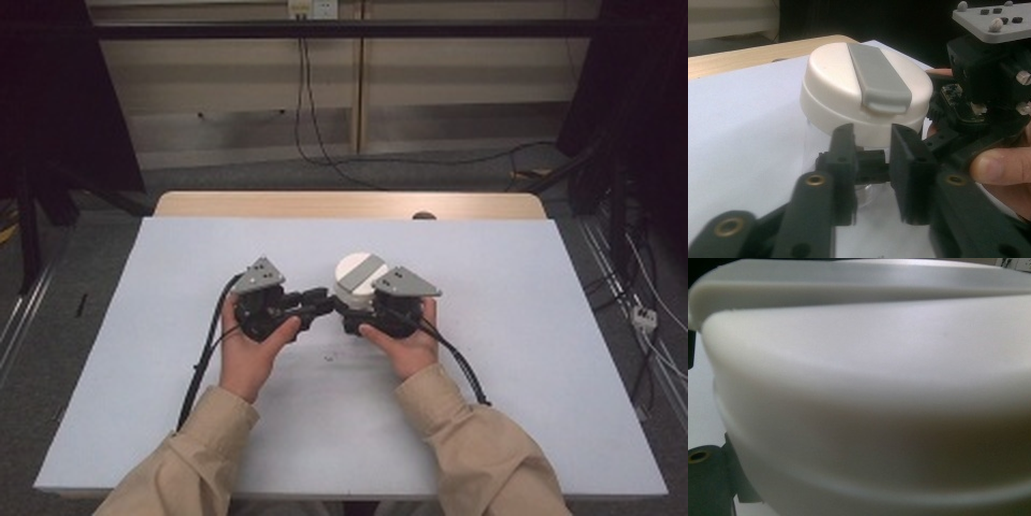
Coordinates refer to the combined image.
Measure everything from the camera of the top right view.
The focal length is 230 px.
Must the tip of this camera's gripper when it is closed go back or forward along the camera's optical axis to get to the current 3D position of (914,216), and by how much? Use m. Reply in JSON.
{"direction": "back", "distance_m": 0.033}

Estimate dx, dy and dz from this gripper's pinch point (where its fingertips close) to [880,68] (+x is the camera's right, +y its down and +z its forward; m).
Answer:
(0.007, -0.041, 0.015)

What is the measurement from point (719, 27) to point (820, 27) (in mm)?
615

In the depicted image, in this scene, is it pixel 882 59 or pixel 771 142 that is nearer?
pixel 882 59

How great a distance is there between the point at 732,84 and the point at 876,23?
0.687 meters

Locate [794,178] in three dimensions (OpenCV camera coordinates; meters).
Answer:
(-0.059, 0.045, 0.208)

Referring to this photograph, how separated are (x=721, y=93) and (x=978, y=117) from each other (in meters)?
0.278

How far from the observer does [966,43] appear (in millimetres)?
142

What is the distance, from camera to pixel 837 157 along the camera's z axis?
0.077 m

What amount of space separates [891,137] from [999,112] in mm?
82

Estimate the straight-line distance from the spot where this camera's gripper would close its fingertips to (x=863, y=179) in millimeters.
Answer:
19

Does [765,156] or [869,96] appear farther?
[765,156]

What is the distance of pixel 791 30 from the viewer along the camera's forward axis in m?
1.523

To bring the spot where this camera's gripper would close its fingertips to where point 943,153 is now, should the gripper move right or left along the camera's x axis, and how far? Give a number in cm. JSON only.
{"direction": "right", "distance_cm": 4.5}

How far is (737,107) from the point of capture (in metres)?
0.265

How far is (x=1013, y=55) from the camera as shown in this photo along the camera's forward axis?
0.395 ft

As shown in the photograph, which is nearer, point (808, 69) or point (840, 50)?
point (808, 69)

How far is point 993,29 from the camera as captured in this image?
0.110 m

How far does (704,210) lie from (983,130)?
7.86 inches

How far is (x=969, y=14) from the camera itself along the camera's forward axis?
0.454 ft

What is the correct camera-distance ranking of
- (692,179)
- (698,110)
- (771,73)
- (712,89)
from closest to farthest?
(692,179)
(698,110)
(712,89)
(771,73)

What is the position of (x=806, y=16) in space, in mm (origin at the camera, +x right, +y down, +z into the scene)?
(-318, -670, 1375)

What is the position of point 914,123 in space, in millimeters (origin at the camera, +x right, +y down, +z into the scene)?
(27, -3, 116)

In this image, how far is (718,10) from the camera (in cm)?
130.4

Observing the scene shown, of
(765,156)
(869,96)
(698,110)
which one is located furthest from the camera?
(698,110)

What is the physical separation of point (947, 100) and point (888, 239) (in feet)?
0.378

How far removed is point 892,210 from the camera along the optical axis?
0.207 metres
